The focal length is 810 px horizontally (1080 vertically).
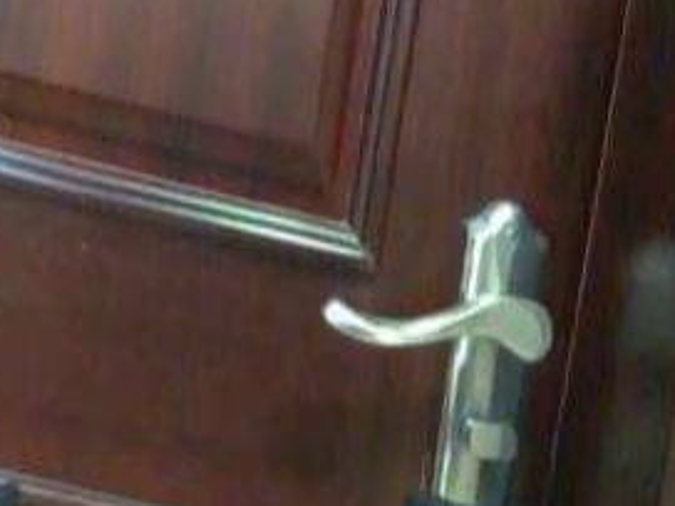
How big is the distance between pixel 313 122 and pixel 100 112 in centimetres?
11.8

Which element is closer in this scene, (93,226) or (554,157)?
(93,226)

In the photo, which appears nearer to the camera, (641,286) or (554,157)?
(641,286)

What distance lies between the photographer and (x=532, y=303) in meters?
0.433

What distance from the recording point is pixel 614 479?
433mm

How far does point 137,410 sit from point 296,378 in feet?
0.294

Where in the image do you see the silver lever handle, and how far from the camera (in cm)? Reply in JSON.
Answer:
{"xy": [450, 321], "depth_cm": 42.1}

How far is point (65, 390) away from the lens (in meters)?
0.427

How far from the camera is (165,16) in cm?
42.9

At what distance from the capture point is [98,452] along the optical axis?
43.3cm

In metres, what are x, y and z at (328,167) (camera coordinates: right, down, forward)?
(-0.007, -0.036, 0.453)

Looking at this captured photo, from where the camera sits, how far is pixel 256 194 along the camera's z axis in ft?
1.463

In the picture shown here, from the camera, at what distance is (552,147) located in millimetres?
476

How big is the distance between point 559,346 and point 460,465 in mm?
74

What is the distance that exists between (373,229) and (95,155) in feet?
0.514

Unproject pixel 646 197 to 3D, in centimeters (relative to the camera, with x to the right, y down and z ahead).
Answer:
(15.0, -2.1, 44.0)

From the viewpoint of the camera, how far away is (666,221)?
426mm
